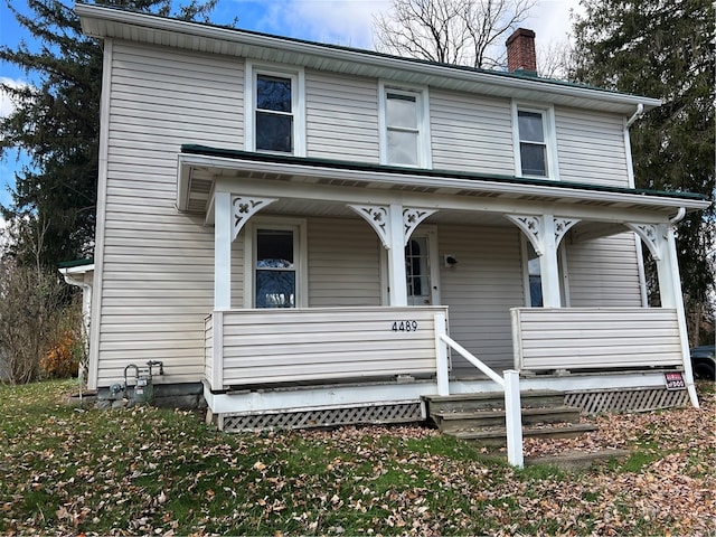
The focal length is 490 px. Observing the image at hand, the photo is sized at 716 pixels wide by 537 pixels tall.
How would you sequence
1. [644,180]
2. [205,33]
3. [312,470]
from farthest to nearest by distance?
[644,180], [205,33], [312,470]

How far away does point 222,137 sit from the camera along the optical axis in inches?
331

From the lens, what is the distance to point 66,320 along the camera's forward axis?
42.8ft

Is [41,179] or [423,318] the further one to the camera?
[41,179]

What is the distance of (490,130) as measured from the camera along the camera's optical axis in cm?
1020

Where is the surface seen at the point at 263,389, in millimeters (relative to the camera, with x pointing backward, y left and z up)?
(-6176, 1182, -1517)

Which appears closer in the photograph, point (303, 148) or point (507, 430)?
point (507, 430)

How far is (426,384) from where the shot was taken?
22.0 ft

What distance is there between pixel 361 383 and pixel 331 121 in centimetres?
498

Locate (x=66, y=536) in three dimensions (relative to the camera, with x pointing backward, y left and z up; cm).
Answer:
(-352, 207, -191)

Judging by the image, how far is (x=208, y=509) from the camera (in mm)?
3967

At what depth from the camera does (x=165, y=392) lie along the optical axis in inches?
298

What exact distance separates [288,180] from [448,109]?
15.5 feet

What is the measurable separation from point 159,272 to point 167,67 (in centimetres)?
344

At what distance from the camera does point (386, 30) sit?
22859 millimetres

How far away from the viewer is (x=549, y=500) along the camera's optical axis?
14.5 ft

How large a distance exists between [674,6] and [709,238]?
27.0 feet

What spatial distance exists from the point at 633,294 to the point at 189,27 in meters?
10.1

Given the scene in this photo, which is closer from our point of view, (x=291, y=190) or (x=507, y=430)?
(x=507, y=430)

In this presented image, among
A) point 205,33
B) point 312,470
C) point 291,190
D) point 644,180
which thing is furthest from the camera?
point 644,180

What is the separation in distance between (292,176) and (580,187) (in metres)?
4.68

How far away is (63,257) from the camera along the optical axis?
17938mm

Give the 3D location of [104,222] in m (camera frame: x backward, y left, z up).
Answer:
(-7.58, 3.89, 0.71)
